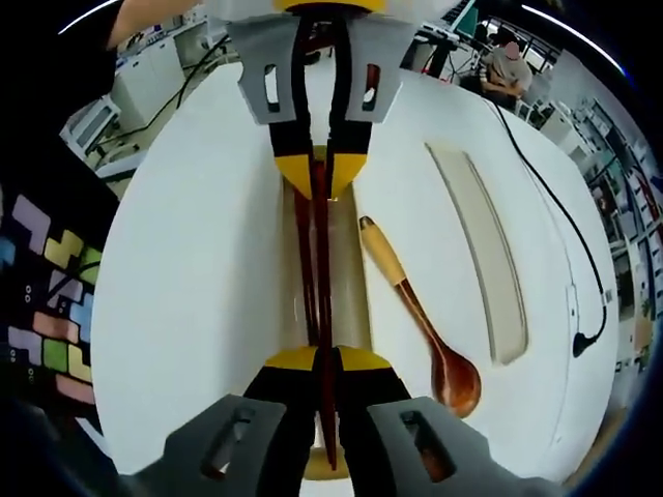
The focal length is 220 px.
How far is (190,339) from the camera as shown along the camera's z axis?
0.406 feet

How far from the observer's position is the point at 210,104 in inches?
9.00

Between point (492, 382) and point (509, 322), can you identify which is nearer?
point (492, 382)

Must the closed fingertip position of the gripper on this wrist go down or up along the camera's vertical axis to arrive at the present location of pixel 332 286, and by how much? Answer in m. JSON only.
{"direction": "up", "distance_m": 0.030}

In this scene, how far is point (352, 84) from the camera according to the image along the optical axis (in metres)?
0.088

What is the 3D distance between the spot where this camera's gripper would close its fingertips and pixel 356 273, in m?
0.044

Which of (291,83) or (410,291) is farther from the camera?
(410,291)

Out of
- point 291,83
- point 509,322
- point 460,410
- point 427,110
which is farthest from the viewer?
point 427,110

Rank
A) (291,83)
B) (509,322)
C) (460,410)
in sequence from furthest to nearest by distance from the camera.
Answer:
1. (509,322)
2. (460,410)
3. (291,83)

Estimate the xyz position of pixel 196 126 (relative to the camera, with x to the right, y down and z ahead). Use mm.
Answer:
(-165, -152, 207)

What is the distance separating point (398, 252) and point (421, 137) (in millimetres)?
155

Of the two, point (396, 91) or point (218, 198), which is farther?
point (218, 198)

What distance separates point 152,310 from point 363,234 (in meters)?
0.177

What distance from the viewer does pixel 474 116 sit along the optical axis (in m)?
0.267

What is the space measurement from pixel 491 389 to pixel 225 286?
0.234 m

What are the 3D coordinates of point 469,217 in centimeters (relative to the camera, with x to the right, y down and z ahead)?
(13.6, -2.9, 17.8)

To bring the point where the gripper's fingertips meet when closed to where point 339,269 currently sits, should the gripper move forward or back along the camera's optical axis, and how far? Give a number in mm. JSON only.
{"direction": "forward", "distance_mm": 22}

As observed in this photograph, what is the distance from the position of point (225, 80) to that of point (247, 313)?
373 millimetres

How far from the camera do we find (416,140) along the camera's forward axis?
21.3 centimetres

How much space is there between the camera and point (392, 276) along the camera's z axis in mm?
147

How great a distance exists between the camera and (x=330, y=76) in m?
0.266

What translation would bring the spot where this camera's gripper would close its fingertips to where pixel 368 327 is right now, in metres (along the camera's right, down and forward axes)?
(0.015, -0.003, 0.009)

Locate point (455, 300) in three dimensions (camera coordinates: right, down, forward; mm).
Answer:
(99, 41, 147)

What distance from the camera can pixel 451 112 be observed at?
0.841 feet

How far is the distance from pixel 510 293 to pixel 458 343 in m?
0.080

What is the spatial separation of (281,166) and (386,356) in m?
0.140

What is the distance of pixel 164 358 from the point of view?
115 millimetres
